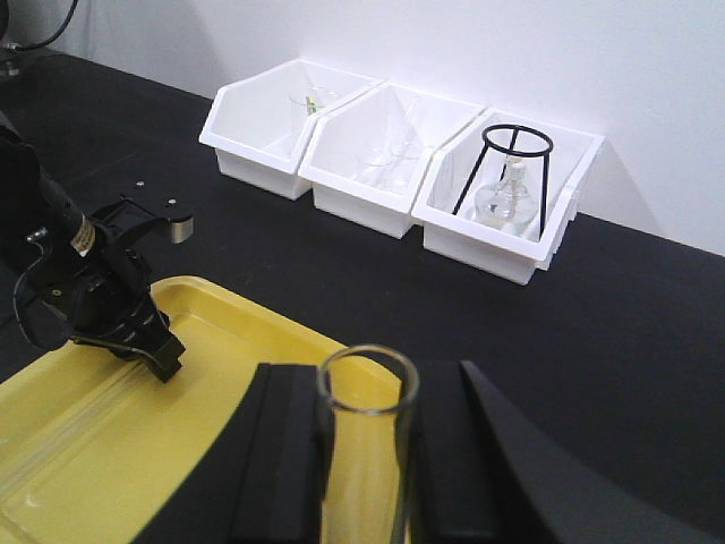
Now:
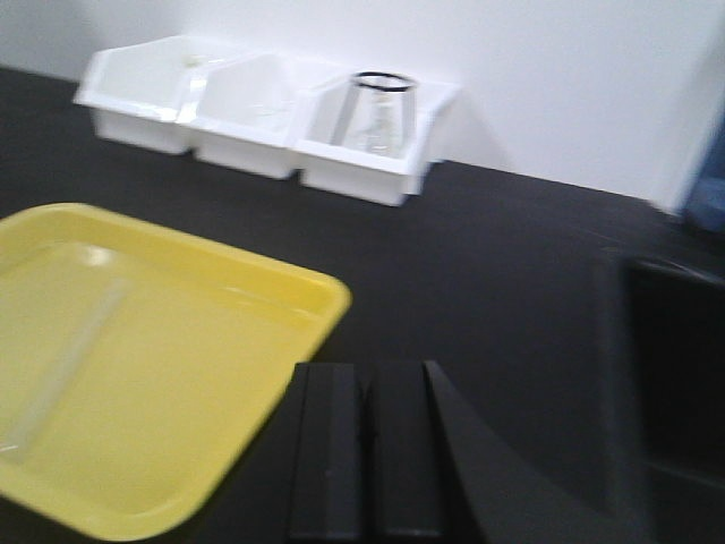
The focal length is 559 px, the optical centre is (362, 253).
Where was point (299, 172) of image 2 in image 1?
[419, 230]
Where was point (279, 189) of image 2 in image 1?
[396, 249]
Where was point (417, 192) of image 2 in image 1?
[549, 266]
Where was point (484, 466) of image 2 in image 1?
on the gripper
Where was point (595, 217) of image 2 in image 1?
out of view
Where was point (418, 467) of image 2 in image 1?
on the gripper
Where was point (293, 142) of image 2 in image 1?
[415, 208]
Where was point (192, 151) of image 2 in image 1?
[307, 194]
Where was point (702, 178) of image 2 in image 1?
out of view
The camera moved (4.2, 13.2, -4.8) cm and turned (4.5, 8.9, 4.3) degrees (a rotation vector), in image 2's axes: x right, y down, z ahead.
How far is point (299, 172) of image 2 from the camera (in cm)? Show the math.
In image 1: (419, 230)
Lens distortion: small
With the camera's turn undone = (419, 230) rotated by (-4.5, -8.9, -4.3) degrees = (332, 273)
Disparity in y = 273 - 172 = 101 px
Pixels from centre = 273 - 253 = 20 px
Depth = (focal length × move down - pixels from centre × move ahead) / disparity = (559 × 13.2 - 20 × (-4.8)) / 101 = (7378.8 - (-96)) / 101 = 7474.8 / 101 = 74.0 cm
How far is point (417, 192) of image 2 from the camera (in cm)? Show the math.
In image 1: (549, 266)
Lens distortion: small
With the camera's turn undone = (549, 266) rotated by (-4.5, -8.9, -4.3) degrees = (459, 298)
Disparity in y = 298 - 192 = 106 px
Pixels from centre = 298 - 253 = 45 px
Depth = (focal length × move down - pixels from centre × move ahead) / disparity = (559 × 13.2 - 45 × (-4.8)) / 106 = (7378.8 - (-216)) / 106 = 7594.8 / 106 = 71.6 cm
